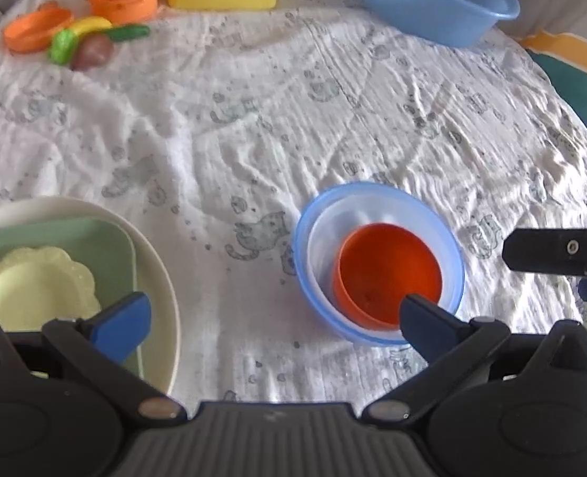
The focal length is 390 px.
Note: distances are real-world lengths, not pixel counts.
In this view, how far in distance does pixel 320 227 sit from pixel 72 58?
0.314 metres

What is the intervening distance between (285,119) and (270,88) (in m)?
0.047

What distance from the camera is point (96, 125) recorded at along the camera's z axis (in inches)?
11.46

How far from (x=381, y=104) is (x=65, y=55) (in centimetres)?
33.5

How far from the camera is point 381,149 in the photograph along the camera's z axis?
0.332 metres

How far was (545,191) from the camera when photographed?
33.8 cm

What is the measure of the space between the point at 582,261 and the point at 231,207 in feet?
0.707

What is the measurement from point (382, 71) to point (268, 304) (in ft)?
1.013

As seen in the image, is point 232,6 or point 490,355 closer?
point 490,355

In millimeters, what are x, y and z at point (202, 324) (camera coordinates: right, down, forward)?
(-52, 50, 219)

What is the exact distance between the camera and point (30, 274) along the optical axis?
20.3 centimetres

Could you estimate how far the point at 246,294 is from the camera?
0.770 feet

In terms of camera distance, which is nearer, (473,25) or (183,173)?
(183,173)

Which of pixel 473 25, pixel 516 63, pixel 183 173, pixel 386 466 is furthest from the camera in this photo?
pixel 516 63

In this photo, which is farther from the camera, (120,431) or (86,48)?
(86,48)

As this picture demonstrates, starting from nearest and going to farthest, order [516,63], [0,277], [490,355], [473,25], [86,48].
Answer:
[490,355]
[0,277]
[86,48]
[473,25]
[516,63]

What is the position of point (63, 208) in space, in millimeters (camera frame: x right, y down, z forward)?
(-150, -17, 223)

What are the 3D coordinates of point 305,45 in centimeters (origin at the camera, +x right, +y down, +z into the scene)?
(1.5, -21.8, 40.5)

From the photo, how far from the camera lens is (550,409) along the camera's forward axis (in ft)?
0.183

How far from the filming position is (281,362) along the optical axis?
0.215m

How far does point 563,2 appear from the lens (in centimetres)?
51.5

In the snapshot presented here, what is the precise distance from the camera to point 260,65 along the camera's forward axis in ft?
1.219

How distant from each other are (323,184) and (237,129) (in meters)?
0.087
